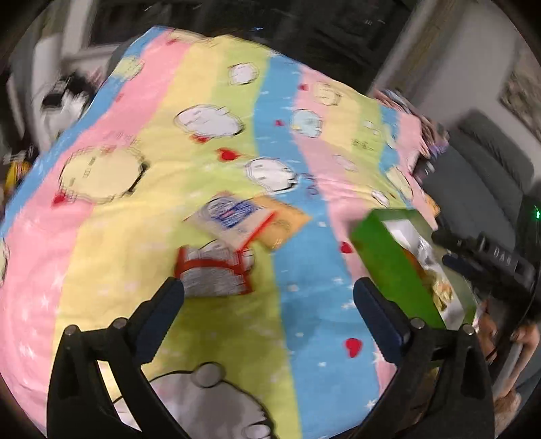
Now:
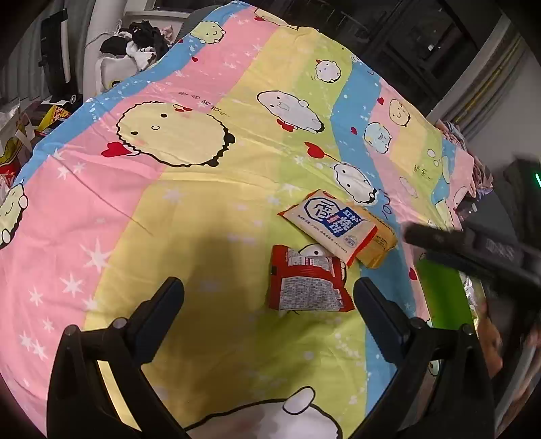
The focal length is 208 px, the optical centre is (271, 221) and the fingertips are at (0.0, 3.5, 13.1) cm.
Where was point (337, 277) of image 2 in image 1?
[240, 264]
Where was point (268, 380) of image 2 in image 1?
[178, 356]
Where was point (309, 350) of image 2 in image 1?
[214, 330]
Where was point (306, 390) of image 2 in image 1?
[212, 365]
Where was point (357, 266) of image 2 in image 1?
[265, 251]
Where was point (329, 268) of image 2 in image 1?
[227, 258]
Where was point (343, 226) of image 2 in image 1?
[237, 218]
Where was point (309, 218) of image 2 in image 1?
[206, 218]
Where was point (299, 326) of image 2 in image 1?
[201, 310]
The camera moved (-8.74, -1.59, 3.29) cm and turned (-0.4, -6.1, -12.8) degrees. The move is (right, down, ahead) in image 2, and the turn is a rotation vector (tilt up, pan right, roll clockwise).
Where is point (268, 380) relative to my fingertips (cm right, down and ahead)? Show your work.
In image 1: (178, 356)
Lens distortion: too large to triangulate
Depth ≈ 11.6 cm
Right of the camera ≈ -0.1 cm
Down from the camera ≈ 11.3 cm
Offset = (right, down, depth) - fingertips = (-0.1, 11.3, 11.6) - (0.0, 3.5, 13.1) = (-0.1, 7.8, -1.5) cm
Is that point where the fingertips would close? no
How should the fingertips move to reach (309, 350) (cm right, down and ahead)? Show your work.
In image 1: (214, 330)
Lens distortion: too large to triangulate
Depth ≈ 14.4 cm
Right of the camera ≈ 3.2 cm
Down from the camera ≈ 10.6 cm
Offset = (right, down, depth) - fingertips = (3.2, 10.6, 14.4) - (0.0, 3.5, 13.1) = (3.2, 7.1, 1.3) cm
Is that point where the fingertips would close? no
